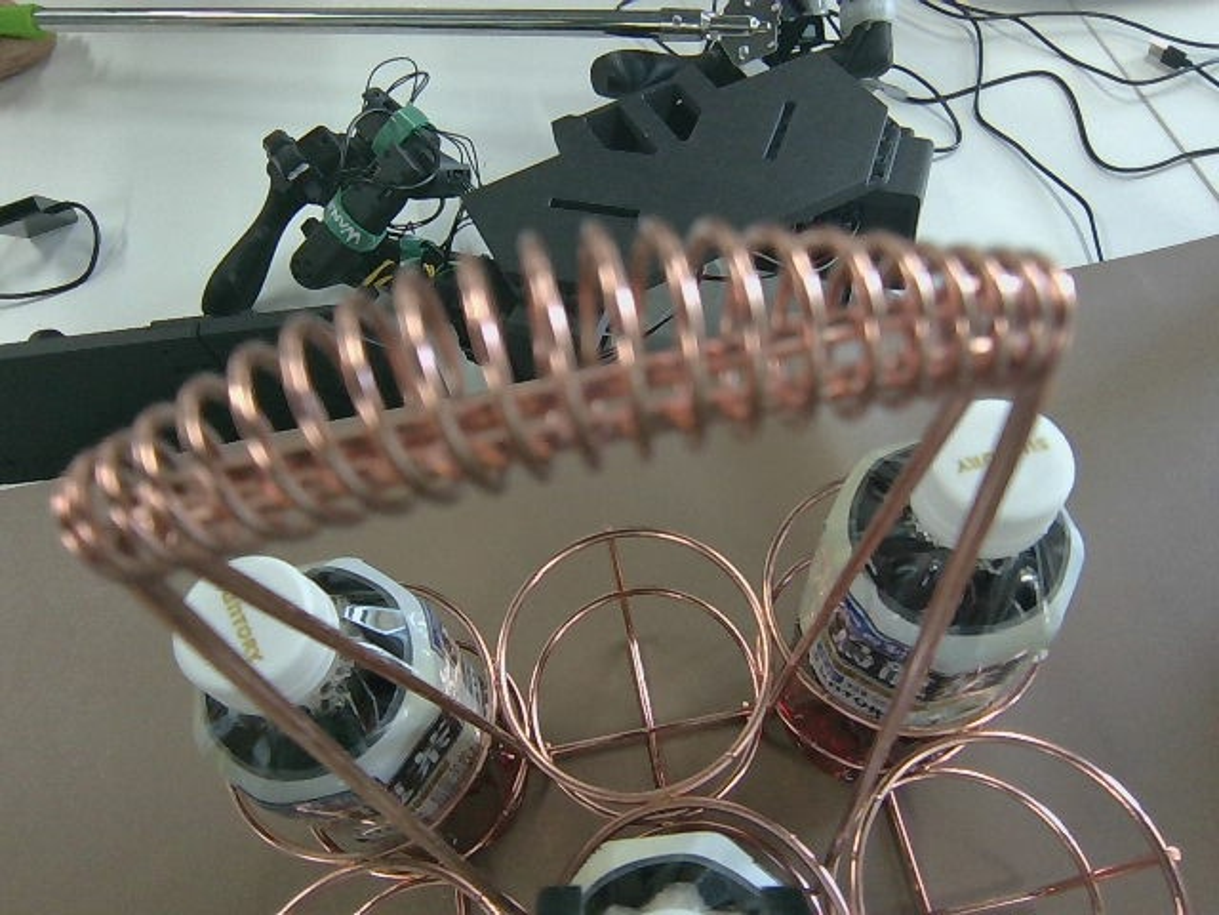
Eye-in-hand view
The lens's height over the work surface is 0.385 m.
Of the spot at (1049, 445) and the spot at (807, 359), the spot at (807, 359) is higher.
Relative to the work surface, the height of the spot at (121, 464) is 0.321 m.
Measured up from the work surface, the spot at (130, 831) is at 0.000 m.
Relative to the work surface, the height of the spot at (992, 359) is 0.318 m.
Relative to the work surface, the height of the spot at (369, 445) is 0.321 m.
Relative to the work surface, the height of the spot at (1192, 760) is 0.000 m.
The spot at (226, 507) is 0.318 m above the work surface.
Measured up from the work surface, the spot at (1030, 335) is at 0.319 m.
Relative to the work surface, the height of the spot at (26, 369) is 0.043 m.
